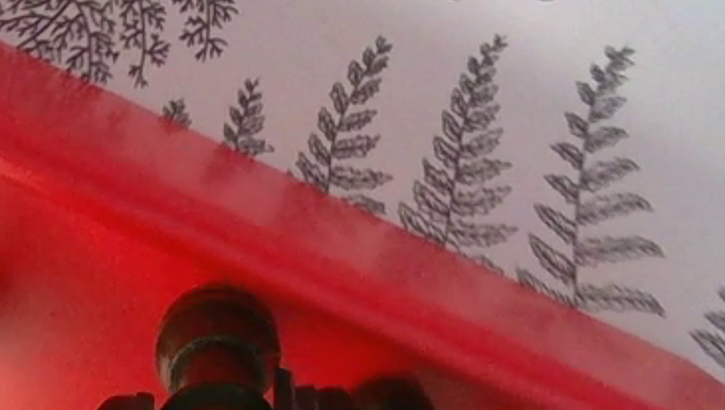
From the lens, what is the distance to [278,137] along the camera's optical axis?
13.3 centimetres

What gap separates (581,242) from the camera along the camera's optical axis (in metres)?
0.14

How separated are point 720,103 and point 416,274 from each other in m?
0.07

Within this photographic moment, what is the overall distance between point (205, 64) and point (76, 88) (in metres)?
0.02

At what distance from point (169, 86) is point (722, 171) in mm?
89

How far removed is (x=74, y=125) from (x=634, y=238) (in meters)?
0.10

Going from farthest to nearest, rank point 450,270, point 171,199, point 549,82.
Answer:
1. point 549,82
2. point 450,270
3. point 171,199

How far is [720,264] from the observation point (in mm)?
150

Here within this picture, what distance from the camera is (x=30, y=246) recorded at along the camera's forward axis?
0.13 m

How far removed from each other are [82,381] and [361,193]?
0.05 m

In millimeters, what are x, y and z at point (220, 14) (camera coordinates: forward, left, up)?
(128, 22, 29)

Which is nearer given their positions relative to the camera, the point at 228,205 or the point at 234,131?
the point at 228,205

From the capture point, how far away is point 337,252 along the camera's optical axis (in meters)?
0.09

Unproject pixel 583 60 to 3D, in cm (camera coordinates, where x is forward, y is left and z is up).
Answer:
(13.9, -3.4, 2.3)

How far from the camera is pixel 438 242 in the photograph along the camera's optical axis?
141 millimetres

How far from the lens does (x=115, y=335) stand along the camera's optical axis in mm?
132

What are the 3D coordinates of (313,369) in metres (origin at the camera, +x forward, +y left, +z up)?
(0.138, 0.008, -0.026)

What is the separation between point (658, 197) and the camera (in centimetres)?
14.6

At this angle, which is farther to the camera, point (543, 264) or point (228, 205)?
point (543, 264)

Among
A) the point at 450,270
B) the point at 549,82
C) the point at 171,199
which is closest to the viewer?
the point at 171,199

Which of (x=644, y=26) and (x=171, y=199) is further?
(x=644, y=26)

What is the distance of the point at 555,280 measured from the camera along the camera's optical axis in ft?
0.48

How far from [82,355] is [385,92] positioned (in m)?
0.06
